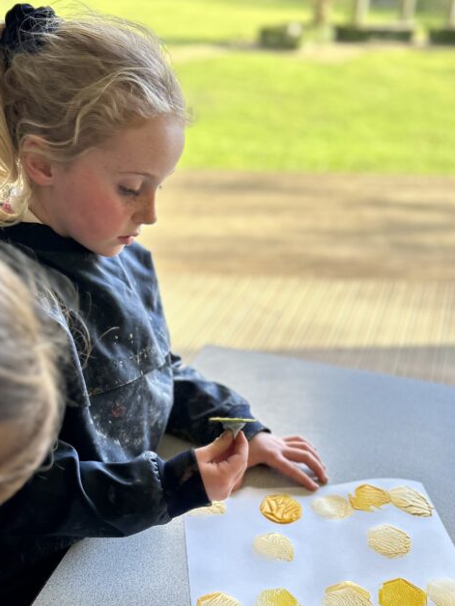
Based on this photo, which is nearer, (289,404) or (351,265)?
(289,404)

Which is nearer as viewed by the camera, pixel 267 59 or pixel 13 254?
pixel 13 254

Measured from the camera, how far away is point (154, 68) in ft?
2.67

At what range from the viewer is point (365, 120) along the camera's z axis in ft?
19.3

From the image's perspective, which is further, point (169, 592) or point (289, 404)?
point (289, 404)

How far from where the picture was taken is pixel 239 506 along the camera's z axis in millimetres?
813

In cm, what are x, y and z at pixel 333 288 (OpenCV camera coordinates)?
(43, -6, 299)

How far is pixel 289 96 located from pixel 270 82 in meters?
0.23

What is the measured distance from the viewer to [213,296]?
2812mm

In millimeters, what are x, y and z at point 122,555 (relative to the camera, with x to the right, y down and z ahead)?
(-106, 255, 716)

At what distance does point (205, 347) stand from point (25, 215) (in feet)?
1.45

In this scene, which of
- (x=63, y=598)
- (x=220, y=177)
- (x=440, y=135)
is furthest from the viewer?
(x=440, y=135)

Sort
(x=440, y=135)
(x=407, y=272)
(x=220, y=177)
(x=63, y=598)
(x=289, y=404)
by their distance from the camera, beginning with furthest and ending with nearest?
(x=440, y=135) > (x=220, y=177) > (x=407, y=272) > (x=289, y=404) > (x=63, y=598)

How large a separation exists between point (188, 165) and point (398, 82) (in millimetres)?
2336

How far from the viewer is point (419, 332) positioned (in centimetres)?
256

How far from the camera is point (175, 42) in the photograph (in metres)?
6.15

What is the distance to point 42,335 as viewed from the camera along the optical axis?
0.45m

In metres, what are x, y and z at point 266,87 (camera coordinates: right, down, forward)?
(0.32, -1.77, 6.24)

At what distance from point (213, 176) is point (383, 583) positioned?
4174 mm

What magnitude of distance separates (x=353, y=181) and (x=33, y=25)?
4.10 metres

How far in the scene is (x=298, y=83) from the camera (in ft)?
20.6

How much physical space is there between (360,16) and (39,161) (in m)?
6.12

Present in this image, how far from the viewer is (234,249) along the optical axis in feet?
11.4
